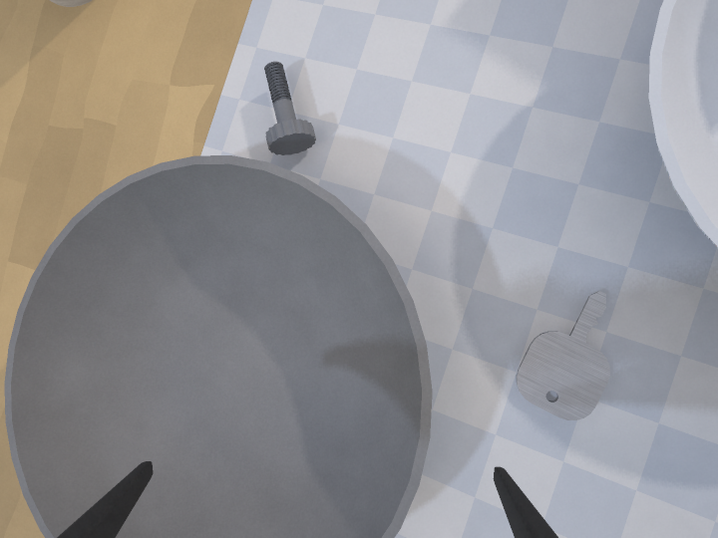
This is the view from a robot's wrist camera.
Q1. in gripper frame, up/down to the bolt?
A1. up by 9.7 centimeters

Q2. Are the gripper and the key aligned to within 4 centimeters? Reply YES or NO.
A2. NO

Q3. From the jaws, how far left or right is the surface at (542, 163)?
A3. right by 7.7 centimeters

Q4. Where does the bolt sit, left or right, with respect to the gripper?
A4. left

